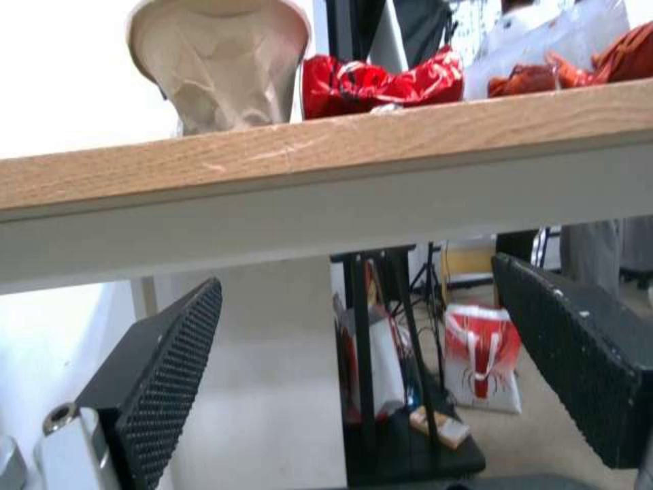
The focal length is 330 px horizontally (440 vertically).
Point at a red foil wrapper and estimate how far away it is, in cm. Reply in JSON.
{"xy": [337, 89], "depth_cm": 25.4}
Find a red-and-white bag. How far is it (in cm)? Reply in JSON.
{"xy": [481, 337], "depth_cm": 131.6}
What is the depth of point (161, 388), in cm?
7.9
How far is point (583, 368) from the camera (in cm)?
8.0
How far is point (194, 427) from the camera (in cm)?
89.2
